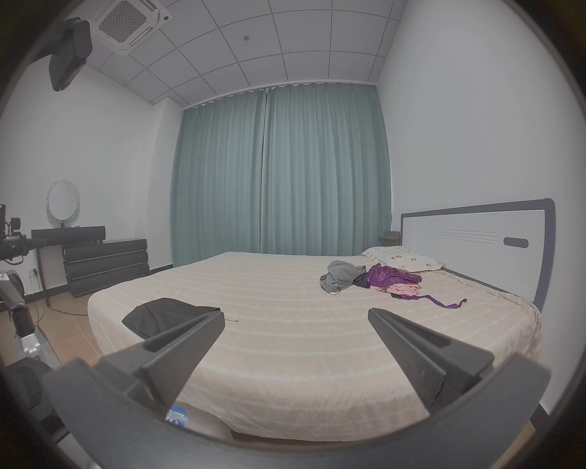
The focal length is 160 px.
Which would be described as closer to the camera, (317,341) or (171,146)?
(317,341)

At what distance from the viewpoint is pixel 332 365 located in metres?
0.30

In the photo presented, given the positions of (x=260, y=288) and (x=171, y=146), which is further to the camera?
(x=171, y=146)

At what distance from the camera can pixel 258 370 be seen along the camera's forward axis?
283 millimetres

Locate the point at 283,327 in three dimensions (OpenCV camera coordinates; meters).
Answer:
(-0.028, 0.291, 0.457)

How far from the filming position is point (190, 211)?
217.5cm

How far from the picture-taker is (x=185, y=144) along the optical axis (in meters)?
2.15

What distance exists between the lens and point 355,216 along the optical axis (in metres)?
1.87

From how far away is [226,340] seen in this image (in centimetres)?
37.3

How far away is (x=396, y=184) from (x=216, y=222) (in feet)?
7.94

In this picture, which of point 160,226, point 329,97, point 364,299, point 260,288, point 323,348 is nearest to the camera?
point 323,348

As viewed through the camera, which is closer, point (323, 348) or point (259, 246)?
point (323, 348)

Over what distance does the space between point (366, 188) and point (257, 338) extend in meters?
1.96

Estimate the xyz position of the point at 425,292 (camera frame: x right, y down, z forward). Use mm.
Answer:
(643, 276, 602)

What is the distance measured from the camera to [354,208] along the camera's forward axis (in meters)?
1.86

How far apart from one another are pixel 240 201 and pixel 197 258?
112.1cm

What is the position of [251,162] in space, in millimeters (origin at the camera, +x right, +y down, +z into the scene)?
(-552, -980, 1983)

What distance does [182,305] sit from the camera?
0.50 metres

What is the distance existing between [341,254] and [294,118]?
1931 millimetres

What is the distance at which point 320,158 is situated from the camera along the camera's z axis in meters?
1.86

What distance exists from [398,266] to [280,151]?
1860mm

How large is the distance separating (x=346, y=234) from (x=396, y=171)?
98.4 centimetres

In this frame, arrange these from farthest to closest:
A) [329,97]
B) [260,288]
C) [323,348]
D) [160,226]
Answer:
[160,226] → [329,97] → [260,288] → [323,348]
